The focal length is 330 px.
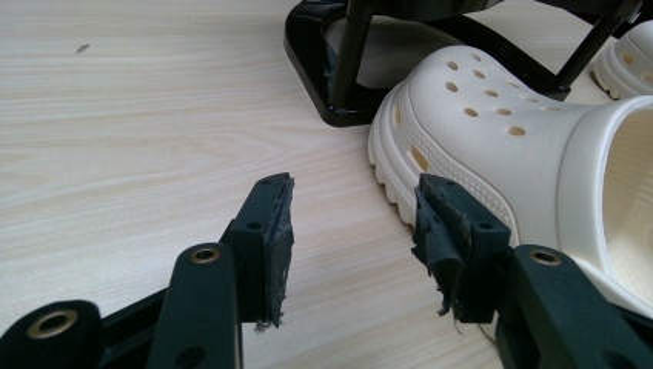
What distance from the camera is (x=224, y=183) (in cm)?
20.3

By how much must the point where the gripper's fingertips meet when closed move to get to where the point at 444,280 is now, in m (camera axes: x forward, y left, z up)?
(-0.032, -0.018, -0.017)

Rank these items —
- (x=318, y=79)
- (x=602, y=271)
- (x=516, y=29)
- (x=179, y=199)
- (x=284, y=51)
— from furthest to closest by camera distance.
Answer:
(x=516, y=29), (x=284, y=51), (x=318, y=79), (x=179, y=199), (x=602, y=271)

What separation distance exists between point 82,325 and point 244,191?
0.489 feet

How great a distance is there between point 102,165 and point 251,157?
8.8 cm

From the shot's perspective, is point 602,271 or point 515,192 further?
point 515,192

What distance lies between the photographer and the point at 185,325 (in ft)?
0.172

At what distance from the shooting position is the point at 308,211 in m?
0.200

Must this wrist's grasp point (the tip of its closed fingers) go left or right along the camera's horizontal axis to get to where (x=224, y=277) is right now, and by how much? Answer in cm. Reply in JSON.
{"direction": "left", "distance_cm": 3.0}

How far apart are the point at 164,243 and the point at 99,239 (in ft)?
0.104

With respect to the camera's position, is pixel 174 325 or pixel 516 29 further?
pixel 516 29

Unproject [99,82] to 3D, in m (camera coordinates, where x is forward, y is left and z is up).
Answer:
(0.246, 0.168, 0.076)

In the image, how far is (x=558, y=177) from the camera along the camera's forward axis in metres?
0.136

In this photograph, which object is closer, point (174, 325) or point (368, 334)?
point (174, 325)

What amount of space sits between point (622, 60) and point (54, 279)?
53.4cm

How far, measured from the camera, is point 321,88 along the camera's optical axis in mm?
264

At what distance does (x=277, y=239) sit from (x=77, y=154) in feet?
0.610

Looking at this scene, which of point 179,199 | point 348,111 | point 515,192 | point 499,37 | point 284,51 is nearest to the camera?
point 515,192

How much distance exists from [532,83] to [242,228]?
1.163 ft

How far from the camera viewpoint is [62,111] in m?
0.221

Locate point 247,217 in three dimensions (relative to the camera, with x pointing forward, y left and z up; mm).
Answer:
(79, 18, -8)

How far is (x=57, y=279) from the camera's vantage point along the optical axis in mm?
152

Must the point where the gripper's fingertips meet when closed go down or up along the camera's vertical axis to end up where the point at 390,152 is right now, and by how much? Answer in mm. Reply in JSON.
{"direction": "up", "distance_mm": 26}

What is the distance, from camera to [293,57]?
0.980ft

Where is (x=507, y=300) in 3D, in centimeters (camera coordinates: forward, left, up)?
(7.1, -3.9, -2.5)

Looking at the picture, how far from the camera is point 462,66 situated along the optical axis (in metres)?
0.206

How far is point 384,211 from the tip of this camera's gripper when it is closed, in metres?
0.101
